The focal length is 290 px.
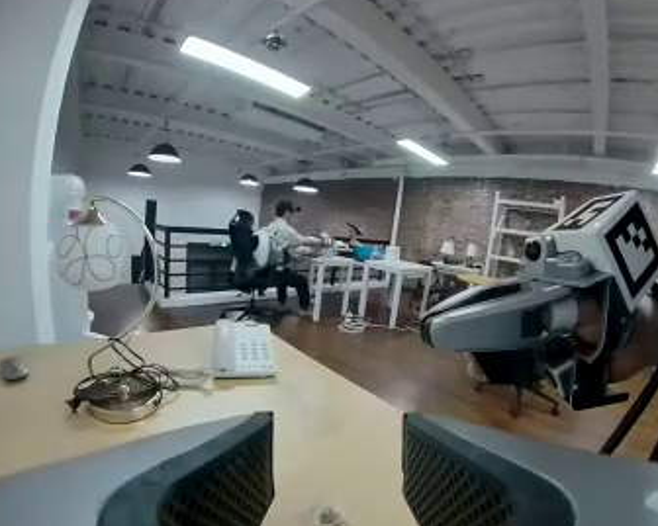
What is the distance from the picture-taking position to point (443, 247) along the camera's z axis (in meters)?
4.807

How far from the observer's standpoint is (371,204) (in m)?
5.609

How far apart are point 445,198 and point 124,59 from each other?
5006 millimetres

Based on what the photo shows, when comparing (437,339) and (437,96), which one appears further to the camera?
(437,96)

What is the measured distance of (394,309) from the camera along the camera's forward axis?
3626 mm

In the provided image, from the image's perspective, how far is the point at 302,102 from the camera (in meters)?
3.904

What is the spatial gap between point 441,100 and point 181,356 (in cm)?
333.9

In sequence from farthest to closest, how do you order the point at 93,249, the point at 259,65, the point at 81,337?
the point at 259,65 > the point at 81,337 > the point at 93,249

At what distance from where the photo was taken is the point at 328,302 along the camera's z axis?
4.381 metres

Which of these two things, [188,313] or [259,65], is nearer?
[259,65]

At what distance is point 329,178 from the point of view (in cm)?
582.5

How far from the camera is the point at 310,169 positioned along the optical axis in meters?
5.854

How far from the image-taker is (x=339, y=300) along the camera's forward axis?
15.017 ft

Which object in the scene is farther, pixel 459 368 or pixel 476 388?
pixel 459 368

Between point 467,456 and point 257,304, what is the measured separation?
3.859 m

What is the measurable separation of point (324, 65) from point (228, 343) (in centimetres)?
344.5

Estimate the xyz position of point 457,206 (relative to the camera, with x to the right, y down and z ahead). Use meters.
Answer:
(2.213, -1.000, 4.850)

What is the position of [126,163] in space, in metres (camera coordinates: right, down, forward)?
(-3.946, -1.992, 5.014)

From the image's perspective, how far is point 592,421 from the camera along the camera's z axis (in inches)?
63.58

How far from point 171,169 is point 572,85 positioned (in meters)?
6.389

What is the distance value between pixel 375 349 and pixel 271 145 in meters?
4.327

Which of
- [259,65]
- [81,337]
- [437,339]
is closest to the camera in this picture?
[437,339]

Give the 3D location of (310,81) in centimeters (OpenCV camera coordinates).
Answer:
(-24.2, -236.2, 351.3)
